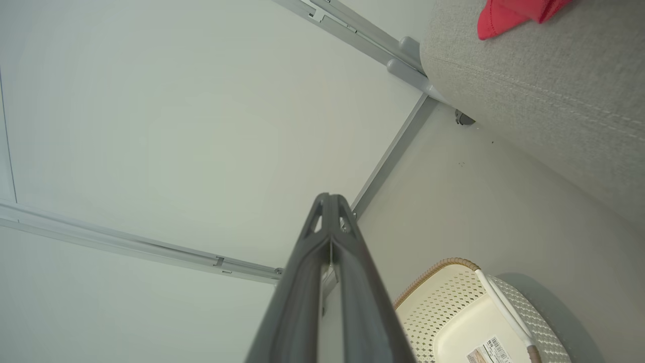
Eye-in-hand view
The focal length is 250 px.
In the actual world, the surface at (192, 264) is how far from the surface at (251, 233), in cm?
Straight line: 24.0 cm.

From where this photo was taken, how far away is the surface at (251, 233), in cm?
The surface at (251, 233) sits about 101.0 cm away.

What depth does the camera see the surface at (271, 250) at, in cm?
Its depth is about 106.7 cm.

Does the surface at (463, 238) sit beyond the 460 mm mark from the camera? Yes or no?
Yes

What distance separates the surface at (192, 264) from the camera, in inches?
35.9 in from the camera.

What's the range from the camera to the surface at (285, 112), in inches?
The camera is 30.7 in from the surface at (285, 112).

